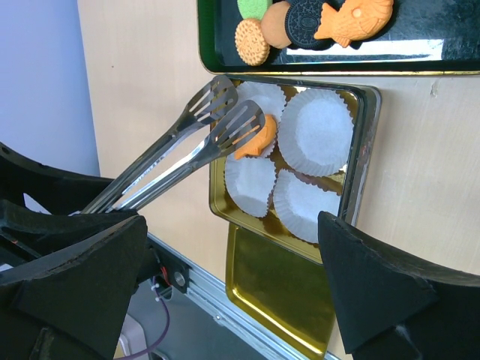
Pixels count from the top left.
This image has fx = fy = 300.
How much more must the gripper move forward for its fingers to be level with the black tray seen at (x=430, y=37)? Around 15.3 centimetres
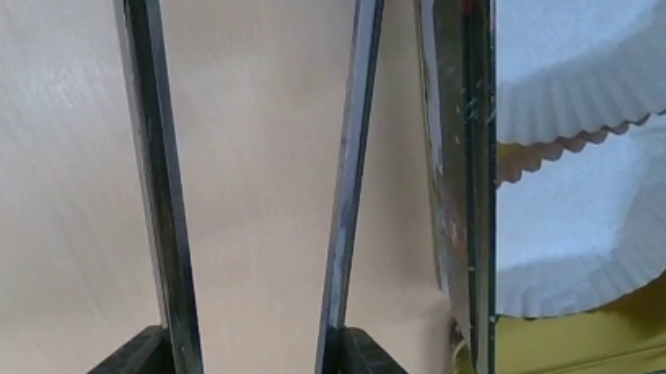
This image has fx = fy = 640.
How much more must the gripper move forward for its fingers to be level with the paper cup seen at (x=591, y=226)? Around 6.5 centimetres
